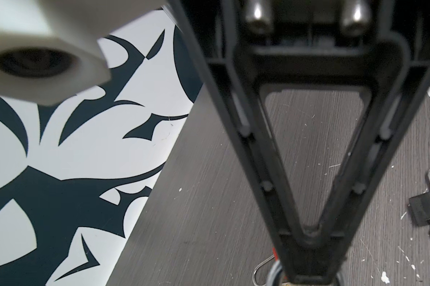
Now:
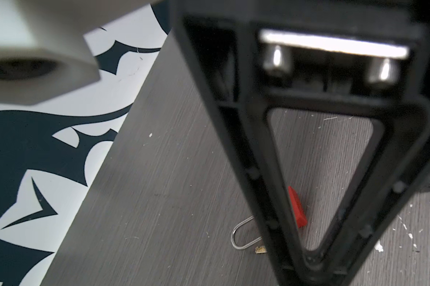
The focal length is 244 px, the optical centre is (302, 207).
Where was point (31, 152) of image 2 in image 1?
[82, 212]
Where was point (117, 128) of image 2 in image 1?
[152, 185]
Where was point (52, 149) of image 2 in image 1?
[99, 208]
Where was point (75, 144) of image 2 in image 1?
[117, 202]
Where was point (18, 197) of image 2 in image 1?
[70, 252]
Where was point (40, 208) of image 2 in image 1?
[86, 260]
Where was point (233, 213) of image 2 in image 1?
[253, 255]
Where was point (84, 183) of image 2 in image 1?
[122, 236]
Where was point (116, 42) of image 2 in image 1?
[152, 114]
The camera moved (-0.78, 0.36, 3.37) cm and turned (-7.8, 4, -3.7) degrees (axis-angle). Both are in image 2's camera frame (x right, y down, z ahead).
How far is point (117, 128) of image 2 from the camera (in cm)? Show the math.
In image 1: (152, 185)
Lens distortion: small, but non-square pixels can throw off triangulation
Estimated depth ~ 52.1 cm
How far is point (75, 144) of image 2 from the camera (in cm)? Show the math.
In image 1: (117, 202)
Lens distortion: small, but non-square pixels can throw off triangulation
Estimated depth ~ 46.1 cm
